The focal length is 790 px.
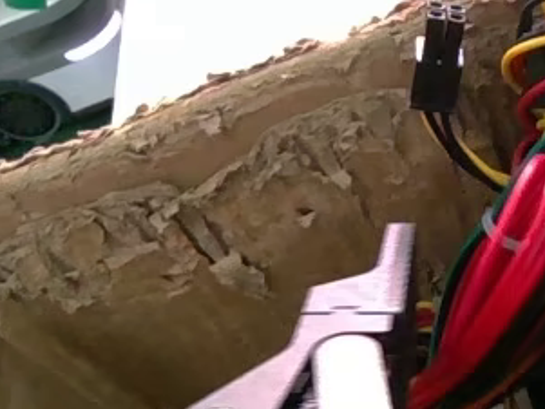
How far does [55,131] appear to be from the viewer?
2.027 metres

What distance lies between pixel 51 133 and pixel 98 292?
1.884m

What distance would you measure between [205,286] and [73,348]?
42 millimetres

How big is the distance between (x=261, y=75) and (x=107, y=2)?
1.829m

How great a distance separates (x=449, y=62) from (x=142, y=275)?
0.103 meters

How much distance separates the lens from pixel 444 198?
201mm

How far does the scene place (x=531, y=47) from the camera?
0.495 feet

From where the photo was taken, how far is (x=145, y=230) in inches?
8.09

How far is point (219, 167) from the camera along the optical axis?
196mm

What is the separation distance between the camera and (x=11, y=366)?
0.706ft

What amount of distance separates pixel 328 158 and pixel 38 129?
190.6cm

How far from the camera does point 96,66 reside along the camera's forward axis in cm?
190.3

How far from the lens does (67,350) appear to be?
23.0 cm

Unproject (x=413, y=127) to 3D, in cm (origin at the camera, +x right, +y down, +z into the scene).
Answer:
(3.4, -1.8, 18.8)

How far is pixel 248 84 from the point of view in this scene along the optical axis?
188 millimetres

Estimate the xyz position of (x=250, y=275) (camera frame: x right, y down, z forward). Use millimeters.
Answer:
(-5, 19, 214)

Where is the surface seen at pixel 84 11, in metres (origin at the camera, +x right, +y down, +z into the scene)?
(-0.395, -0.422, 1.902)
